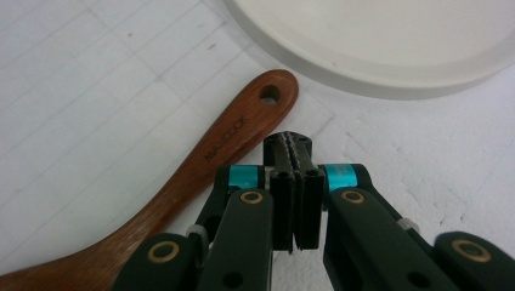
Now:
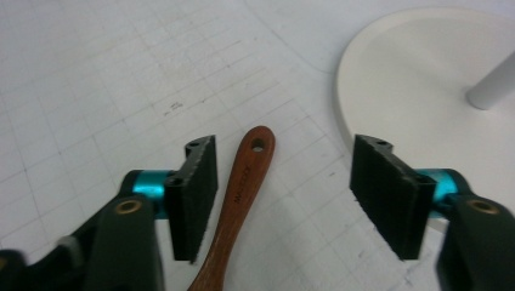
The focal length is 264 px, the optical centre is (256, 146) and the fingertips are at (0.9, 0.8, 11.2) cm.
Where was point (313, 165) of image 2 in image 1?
[188, 39]
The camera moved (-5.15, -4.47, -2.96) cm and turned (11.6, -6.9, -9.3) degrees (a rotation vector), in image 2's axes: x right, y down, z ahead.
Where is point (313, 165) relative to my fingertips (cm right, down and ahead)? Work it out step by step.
Same point in image 1: (188, 39)
Lens distortion: small
Corrected for the turn = (188, 39) rotated by (-11.6, 6.9, 9.3) degrees = (237, 92)
Disparity in x = 237 - 313 = -76 px
Pixels from centre = 237 - 256 = -19 px
Depth = (focal length * move right - pixels from centre * move ahead) / disparity = (264 * (-5.15) - (-19) * (-2.96)) / (-76) = (-1359.6 - 56.24) / (-76) = -1415.84 / (-76) = 18.6 cm
Right of the camera = (x - centre x) * depth / focal length = (313 - 256) * 18.6 / 264 = 4.0 cm
Down from the camera = (y - centre y) * depth / focal length = (165 - 146) * 18.6 / 264 = 1.3 cm
From the fingertips = (right, down, depth) - fingertips = (4.0, 1.3, 18.6) - (0.9, 0.8, 11.2) = (3.1, 0.5, 7.4) cm
Between the fingers? no
